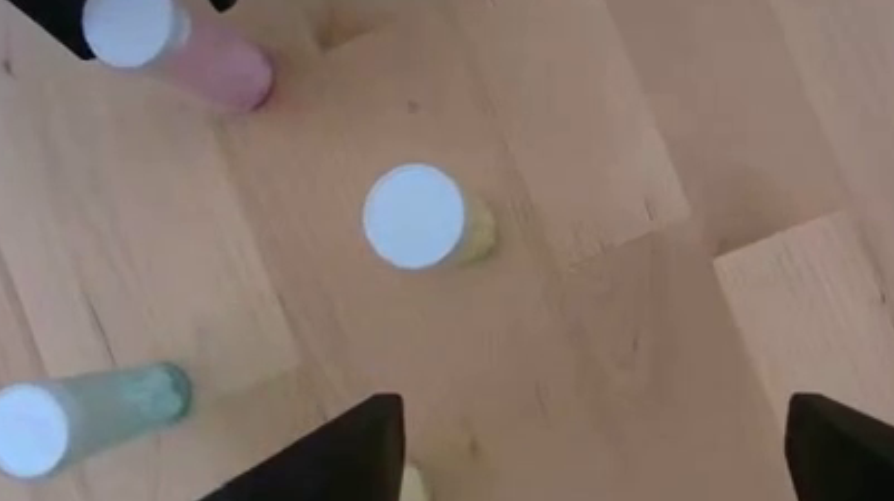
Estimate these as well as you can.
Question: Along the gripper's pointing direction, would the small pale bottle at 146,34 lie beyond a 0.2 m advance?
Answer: Nope

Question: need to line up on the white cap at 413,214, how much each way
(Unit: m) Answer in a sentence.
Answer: I'd say 0.040 m left and 0.011 m up.

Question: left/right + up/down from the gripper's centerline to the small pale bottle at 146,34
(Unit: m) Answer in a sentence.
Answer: That's 0.114 m left and 0.054 m up.

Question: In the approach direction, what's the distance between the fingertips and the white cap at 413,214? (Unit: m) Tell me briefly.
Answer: 0.081 m ahead.

